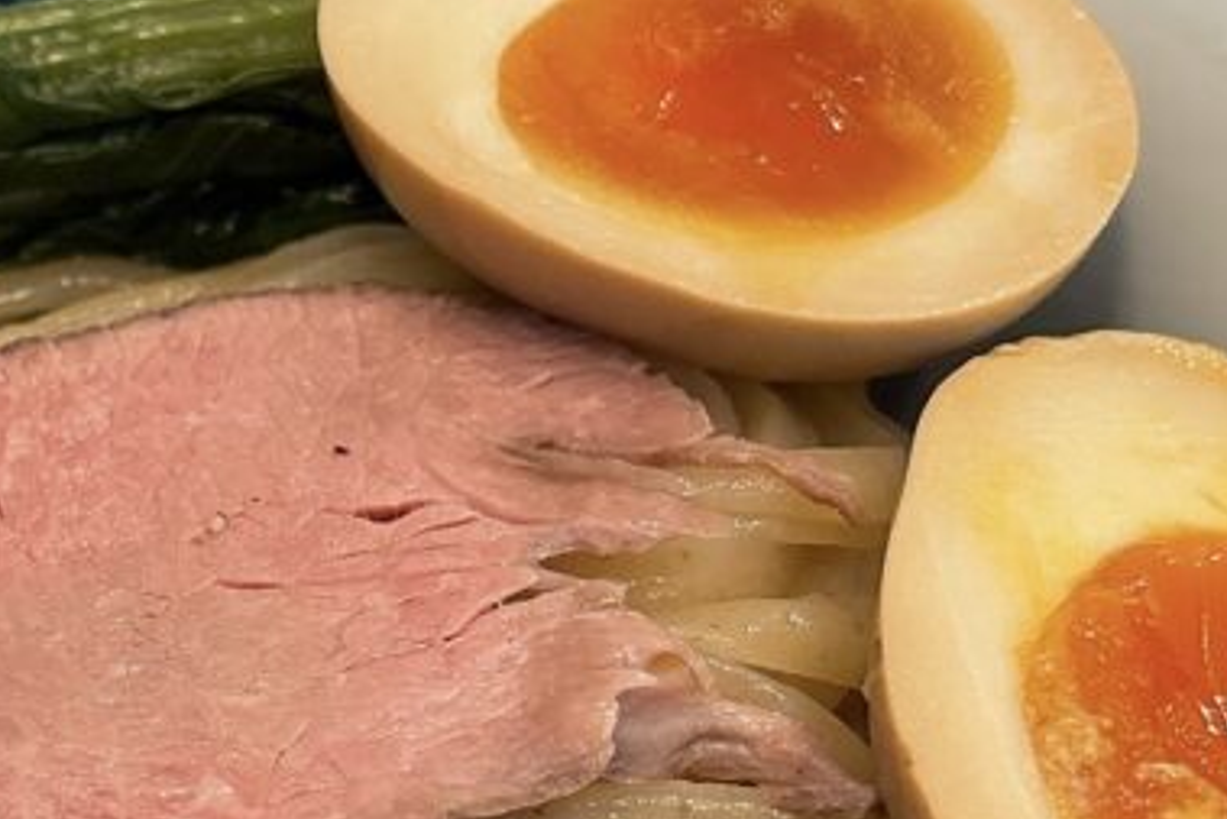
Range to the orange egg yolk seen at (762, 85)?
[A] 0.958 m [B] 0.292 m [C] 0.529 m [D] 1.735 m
[B]
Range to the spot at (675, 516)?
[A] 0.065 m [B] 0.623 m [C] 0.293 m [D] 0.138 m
[C]
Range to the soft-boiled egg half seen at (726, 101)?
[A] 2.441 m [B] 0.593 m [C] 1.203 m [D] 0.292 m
[D]
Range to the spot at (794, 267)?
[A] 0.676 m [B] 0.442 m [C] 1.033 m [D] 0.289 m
[D]
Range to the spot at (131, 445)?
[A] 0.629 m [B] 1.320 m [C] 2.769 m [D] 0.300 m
[D]
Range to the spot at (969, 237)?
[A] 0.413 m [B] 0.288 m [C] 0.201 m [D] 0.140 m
[B]
